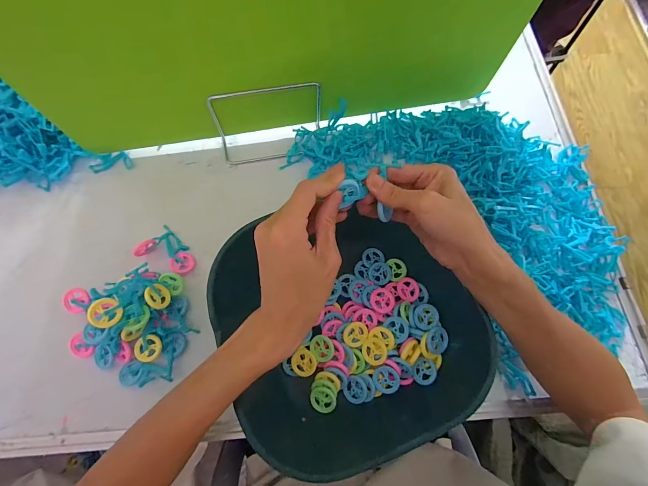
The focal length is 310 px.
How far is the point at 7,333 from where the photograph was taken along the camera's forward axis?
37.6 cm

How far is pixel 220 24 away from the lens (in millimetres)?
411

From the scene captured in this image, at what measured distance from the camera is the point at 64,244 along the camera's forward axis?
41.2 cm

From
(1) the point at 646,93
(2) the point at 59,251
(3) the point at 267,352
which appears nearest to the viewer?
(3) the point at 267,352

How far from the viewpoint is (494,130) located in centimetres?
43.2

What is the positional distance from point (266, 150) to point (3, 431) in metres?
0.46

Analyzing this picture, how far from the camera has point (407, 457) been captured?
14.78 inches

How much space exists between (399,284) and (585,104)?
1.26 m

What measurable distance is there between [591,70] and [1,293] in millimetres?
1762

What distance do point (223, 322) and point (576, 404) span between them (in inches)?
14.00

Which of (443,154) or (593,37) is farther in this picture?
(593,37)

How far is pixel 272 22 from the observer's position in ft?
1.42

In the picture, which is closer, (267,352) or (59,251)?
(267,352)

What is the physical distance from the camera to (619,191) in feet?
3.34

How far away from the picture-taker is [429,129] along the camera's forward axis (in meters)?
0.45

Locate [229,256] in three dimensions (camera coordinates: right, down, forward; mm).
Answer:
(-97, 14, 318)

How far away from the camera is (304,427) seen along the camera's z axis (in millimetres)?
336

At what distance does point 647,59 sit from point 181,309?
1.76 metres

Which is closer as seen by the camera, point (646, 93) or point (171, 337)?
point (171, 337)

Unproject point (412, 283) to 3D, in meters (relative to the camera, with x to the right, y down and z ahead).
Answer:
(0.108, 0.050, 0.378)

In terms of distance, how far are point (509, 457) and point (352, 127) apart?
2.107 ft

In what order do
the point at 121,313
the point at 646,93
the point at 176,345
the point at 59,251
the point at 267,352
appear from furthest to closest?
the point at 646,93, the point at 59,251, the point at 176,345, the point at 121,313, the point at 267,352

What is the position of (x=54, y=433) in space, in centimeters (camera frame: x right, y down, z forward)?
(-29.6, 20.9, 34.1)
